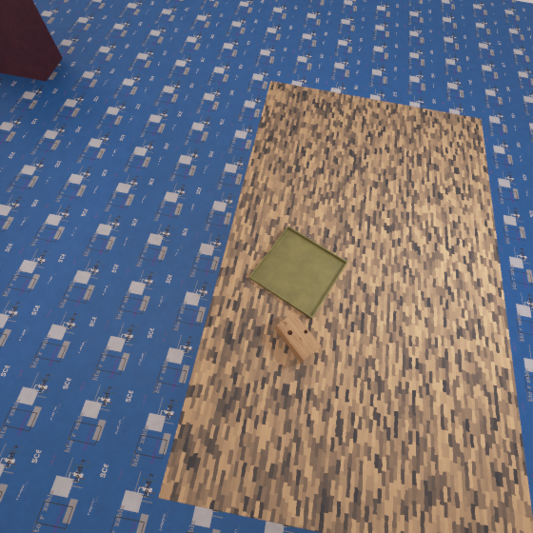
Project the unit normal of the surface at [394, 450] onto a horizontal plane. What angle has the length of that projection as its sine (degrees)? 0
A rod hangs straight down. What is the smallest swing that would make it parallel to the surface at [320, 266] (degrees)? 90
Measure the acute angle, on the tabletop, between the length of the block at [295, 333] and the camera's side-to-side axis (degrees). 53
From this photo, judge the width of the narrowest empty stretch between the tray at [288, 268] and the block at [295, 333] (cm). 3.4
